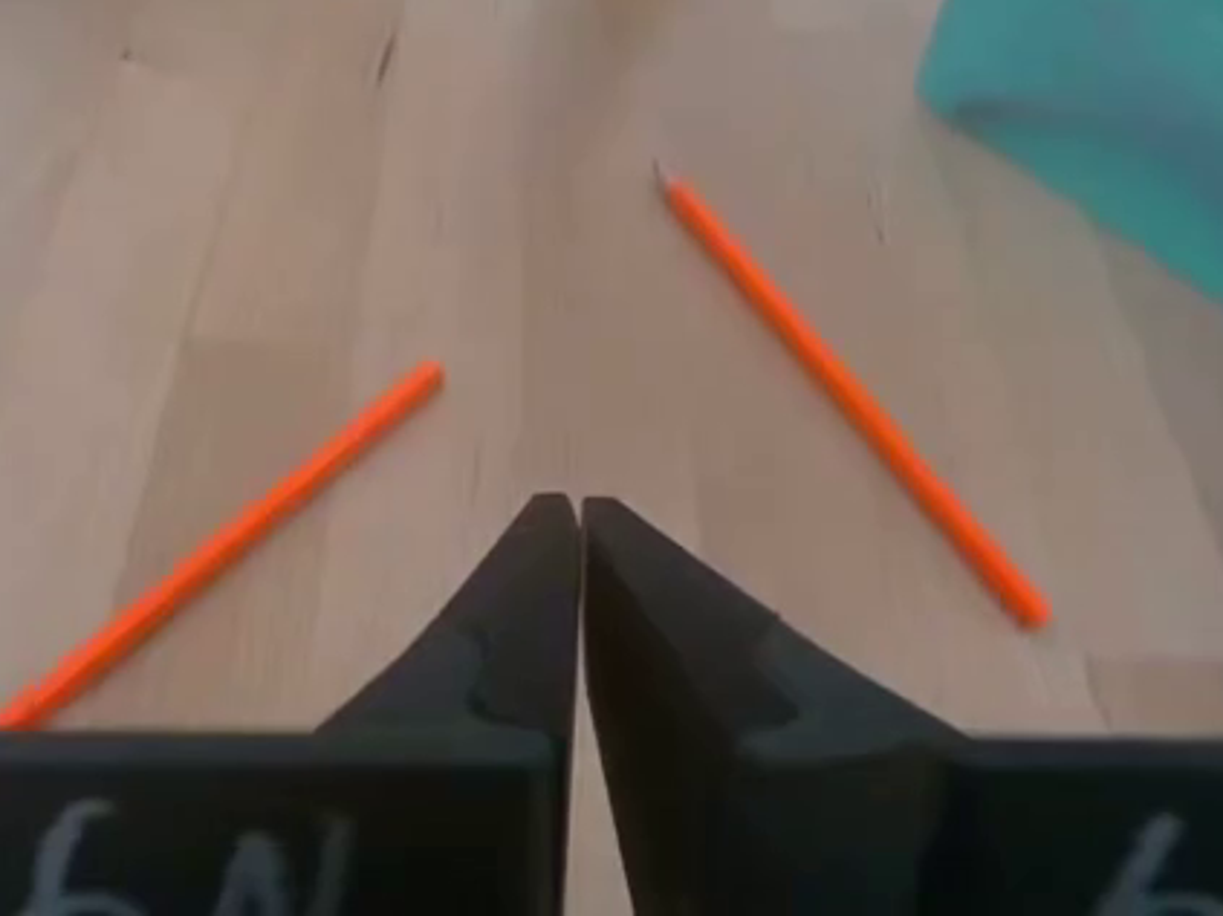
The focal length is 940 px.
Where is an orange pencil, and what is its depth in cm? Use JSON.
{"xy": [1027, 608], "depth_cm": 23.0}
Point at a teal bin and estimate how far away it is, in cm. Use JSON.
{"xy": [1175, 50], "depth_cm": 26.8}
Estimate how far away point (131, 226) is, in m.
0.283
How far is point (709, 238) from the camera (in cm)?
29.1
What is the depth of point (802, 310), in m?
0.283
